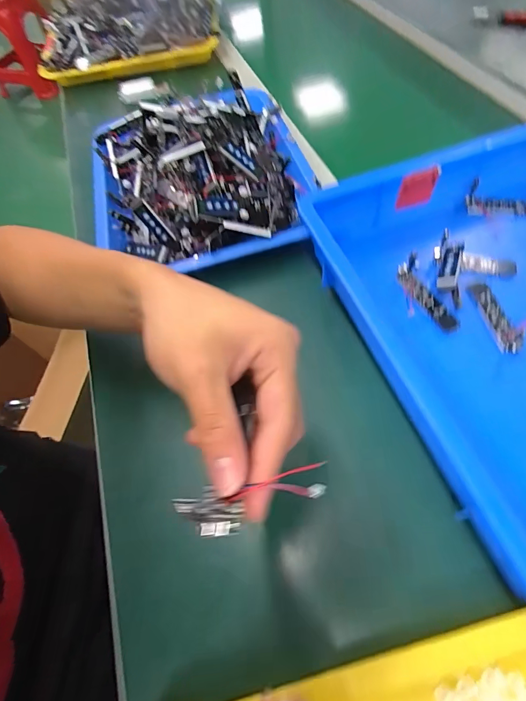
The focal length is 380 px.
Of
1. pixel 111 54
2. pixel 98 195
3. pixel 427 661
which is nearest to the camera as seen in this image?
pixel 427 661

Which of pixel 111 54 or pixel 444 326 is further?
pixel 111 54

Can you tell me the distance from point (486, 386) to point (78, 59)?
849 millimetres

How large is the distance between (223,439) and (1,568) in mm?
257

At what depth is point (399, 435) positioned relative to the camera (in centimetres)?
33.0

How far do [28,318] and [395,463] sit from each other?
336mm

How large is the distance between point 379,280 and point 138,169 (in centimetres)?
31.7

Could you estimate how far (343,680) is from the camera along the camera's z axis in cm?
23.0

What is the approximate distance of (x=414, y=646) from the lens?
0.754ft

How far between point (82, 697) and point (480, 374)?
42.1 centimetres

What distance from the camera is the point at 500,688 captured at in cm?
23.3

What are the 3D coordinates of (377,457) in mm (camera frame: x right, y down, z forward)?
(101, 92, 336)

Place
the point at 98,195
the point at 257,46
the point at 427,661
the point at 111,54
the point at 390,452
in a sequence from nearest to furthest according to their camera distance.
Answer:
the point at 427,661, the point at 390,452, the point at 98,195, the point at 111,54, the point at 257,46

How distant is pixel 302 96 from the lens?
2113 millimetres

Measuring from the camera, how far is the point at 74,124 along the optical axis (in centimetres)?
62.6

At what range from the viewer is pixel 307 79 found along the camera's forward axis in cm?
193.1

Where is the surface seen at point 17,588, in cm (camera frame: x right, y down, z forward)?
(-19.3, 18.6, 33.0)

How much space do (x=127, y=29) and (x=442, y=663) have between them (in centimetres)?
92.0

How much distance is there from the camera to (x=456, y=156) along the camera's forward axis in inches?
14.62

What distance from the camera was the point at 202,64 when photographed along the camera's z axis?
66.5cm

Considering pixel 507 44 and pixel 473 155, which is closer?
pixel 473 155

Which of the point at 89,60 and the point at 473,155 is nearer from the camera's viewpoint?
the point at 473,155

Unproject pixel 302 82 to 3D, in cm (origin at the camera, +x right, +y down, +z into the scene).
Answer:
(22.5, -151.1, 198.8)
